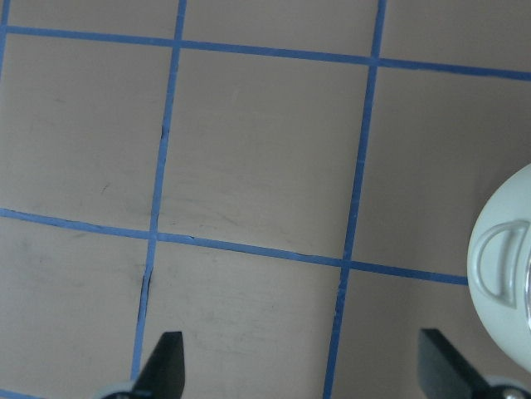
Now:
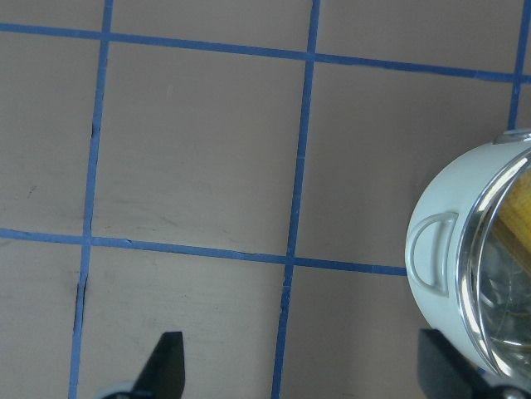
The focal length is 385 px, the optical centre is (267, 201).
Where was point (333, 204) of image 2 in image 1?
[392, 210]
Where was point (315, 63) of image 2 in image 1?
[379, 68]
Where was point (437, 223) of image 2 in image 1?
[506, 232]
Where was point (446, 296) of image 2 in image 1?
[514, 307]
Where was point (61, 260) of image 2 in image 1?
[129, 253]
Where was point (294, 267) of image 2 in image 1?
[350, 270]
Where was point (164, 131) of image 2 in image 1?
[228, 134]
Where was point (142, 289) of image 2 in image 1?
[202, 284]
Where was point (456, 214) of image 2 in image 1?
[527, 223]
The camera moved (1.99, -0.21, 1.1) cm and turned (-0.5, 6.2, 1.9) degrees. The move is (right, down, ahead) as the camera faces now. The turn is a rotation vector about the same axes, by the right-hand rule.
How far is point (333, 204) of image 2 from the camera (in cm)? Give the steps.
In image 1: (392, 210)
Lens distortion: small
Without the rotation = (392, 210) rotated by (0.5, -6.2, -1.9) degrees = (348, 203)
Disparity in x = 348 - 333 = 15 px
Pixels from centre = 348 - 267 = 81 px
Depth = (focal length × move right - pixels from centre × move ahead) / disparity = (385 × 1.99 - 81 × 1.1) / 15 = (766.15 - 89.1) / 15 = 677.05 / 15 = 45.1 cm
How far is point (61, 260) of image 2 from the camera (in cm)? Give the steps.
In image 1: (129, 253)
Lens distortion: small
Without the rotation = (129, 253) rotated by (0.5, -6.2, -1.9) degrees = (82, 257)
Disparity in x = 82 - 61 = 21 px
Pixels from centre = 82 - 267 = -185 px
Depth = (focal length × move right - pixels from centre × move ahead) / disparity = (385 × 1.99 - (-185) × 1.1) / 21 = (766.15 - (-203.5)) / 21 = 969.65 / 21 = 46.2 cm
